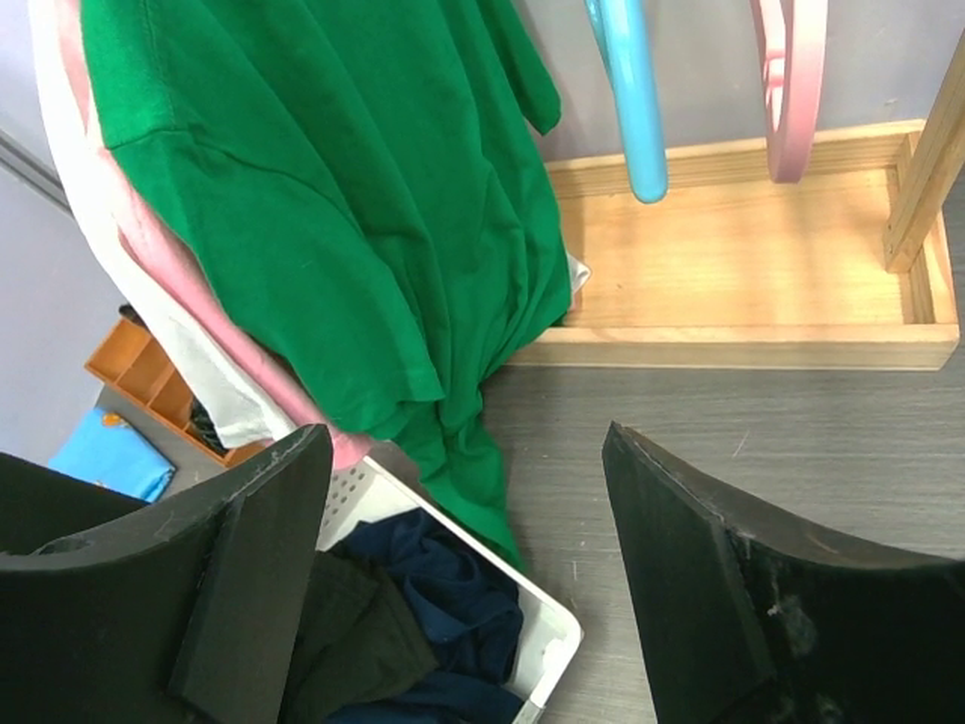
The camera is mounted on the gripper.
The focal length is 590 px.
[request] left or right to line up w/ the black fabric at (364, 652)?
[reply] left
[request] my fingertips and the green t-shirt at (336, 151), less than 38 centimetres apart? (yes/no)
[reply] yes
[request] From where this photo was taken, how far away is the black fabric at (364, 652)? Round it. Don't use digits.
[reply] forty-two centimetres
